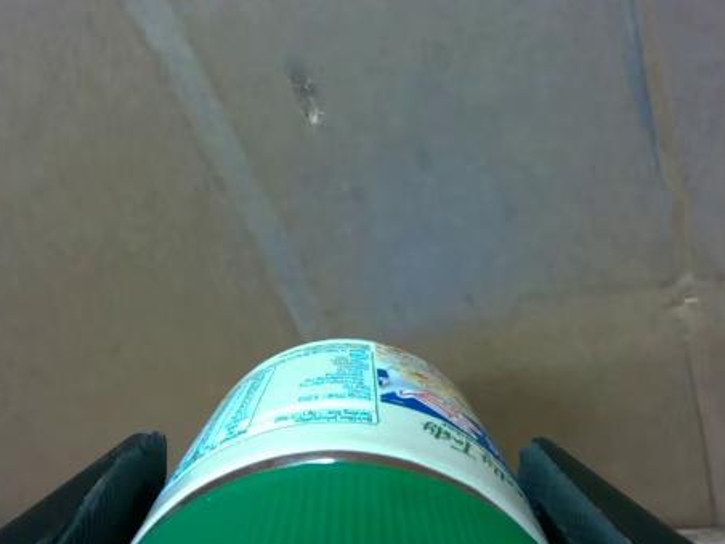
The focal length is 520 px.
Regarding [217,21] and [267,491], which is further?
[217,21]

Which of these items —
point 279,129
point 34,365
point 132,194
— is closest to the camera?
point 279,129

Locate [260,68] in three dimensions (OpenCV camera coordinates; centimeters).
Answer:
(-3.5, -7.0, 17.8)

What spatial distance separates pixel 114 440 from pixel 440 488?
1.021 feet

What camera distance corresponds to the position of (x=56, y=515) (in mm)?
63

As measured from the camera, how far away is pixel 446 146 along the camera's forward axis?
0.18 meters

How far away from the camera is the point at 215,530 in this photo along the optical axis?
63mm

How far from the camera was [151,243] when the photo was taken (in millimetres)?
228

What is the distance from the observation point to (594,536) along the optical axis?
0.221ft

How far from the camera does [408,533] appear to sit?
6.2 centimetres

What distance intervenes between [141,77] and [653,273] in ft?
0.65

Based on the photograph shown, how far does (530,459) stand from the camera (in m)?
0.09

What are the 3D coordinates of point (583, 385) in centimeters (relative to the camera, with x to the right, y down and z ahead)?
(9.2, 4.8, 22.0)

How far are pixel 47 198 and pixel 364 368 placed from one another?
0.655 ft

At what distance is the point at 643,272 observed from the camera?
0.19 meters

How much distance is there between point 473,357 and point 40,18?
0.21 metres

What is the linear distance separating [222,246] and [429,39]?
11.7 centimetres

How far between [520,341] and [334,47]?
0.438ft

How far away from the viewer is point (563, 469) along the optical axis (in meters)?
0.08

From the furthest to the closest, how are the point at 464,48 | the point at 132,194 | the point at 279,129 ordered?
the point at 132,194 → the point at 279,129 → the point at 464,48

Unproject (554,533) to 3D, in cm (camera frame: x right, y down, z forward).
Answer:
(2.9, 4.0, 8.0)

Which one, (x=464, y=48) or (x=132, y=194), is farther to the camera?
(x=132, y=194)
